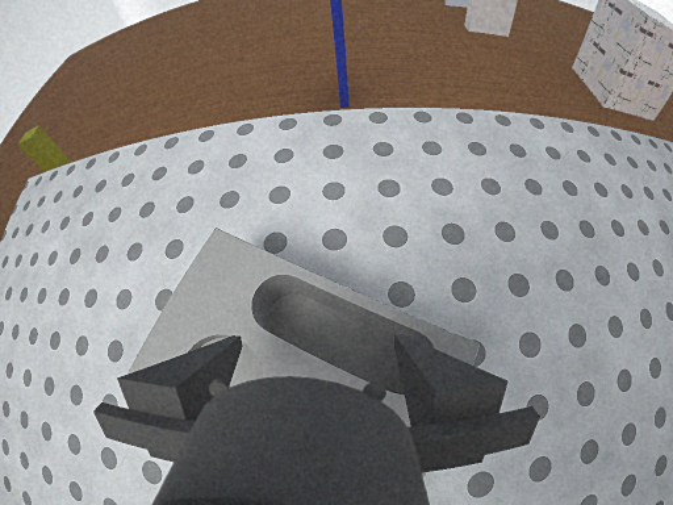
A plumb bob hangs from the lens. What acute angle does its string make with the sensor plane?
about 63 degrees

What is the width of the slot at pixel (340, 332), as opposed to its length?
about 33 millimetres

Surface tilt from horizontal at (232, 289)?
about 0 degrees

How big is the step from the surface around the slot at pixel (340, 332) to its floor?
about 32 millimetres

